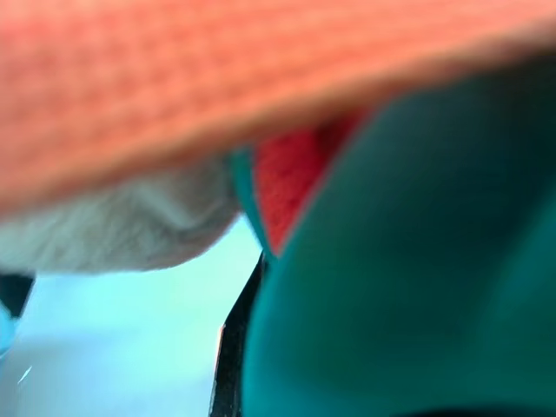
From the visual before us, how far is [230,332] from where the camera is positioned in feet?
0.25

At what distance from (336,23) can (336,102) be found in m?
0.01

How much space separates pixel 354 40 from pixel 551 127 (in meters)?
0.04

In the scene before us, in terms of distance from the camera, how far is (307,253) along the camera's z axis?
6.8cm

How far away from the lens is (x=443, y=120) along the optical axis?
64 millimetres

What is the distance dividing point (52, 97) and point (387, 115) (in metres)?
0.06

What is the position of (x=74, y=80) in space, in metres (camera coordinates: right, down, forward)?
(-0.031, -0.020, 0.053)

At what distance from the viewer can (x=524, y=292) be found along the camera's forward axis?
62 millimetres

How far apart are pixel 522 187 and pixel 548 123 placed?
0.040 ft

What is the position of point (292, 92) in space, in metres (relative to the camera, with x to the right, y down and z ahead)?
(0.003, -0.019, 0.057)

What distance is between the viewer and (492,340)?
6.2 cm

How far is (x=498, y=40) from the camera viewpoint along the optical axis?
5.8 cm

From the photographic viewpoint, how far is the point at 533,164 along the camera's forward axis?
6.5 centimetres

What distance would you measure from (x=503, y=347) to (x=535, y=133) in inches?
1.55

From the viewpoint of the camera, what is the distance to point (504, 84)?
60 mm

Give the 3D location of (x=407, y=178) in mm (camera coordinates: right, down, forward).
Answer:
(26, -6, 67)

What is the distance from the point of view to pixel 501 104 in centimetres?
6.2
